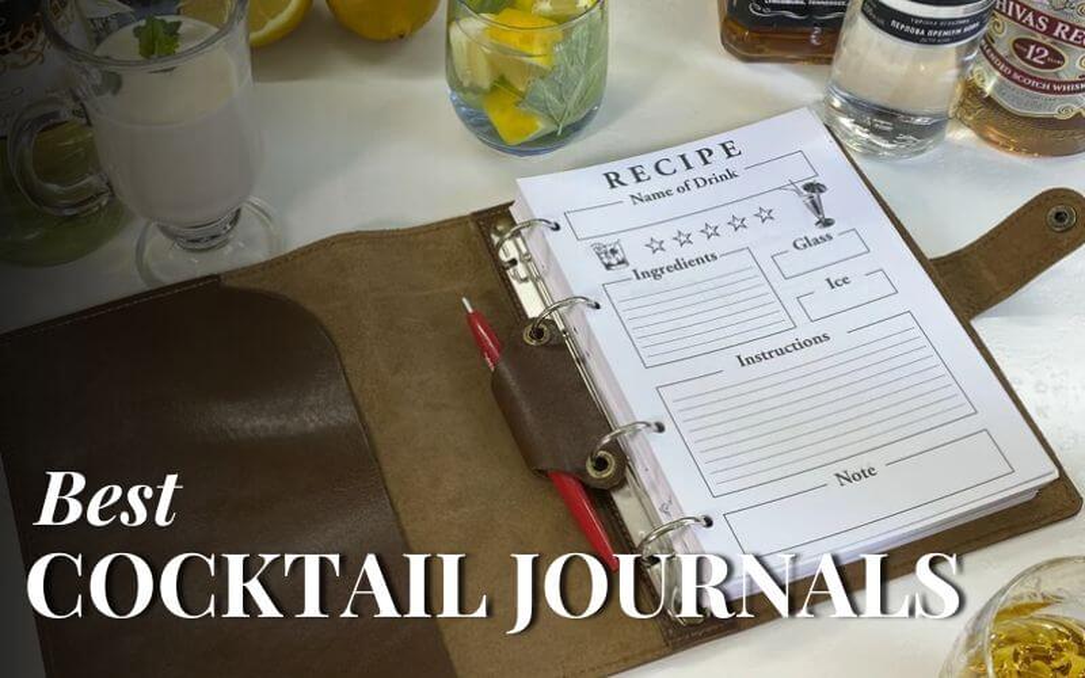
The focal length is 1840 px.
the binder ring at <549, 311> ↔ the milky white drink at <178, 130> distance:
182 millimetres
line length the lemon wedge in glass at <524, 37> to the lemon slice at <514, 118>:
51 millimetres
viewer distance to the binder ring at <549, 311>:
830 millimetres
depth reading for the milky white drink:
805 millimetres
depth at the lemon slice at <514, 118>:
909 millimetres
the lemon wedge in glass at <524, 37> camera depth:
872 millimetres
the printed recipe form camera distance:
839 millimetres
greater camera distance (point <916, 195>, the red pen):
point <916, 195>
